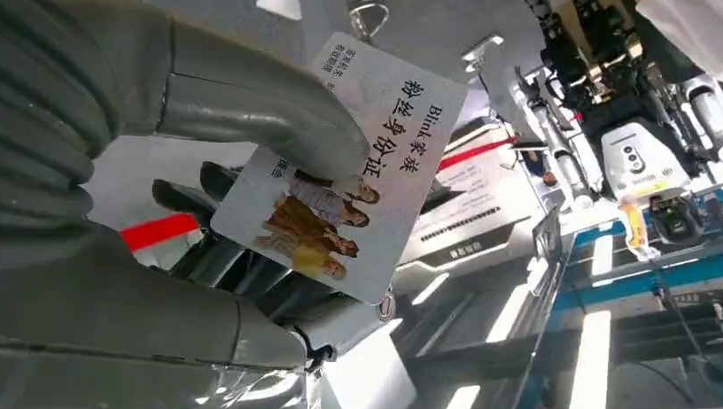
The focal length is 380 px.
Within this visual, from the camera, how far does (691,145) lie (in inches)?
64.97

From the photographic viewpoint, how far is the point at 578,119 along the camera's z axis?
185.6 centimetres

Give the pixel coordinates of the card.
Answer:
(387, 206)

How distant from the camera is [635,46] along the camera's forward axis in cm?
165.5

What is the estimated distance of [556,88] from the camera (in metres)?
1.932

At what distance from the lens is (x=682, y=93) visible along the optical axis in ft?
5.337

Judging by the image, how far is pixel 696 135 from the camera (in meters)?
1.629

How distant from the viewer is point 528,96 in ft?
6.522
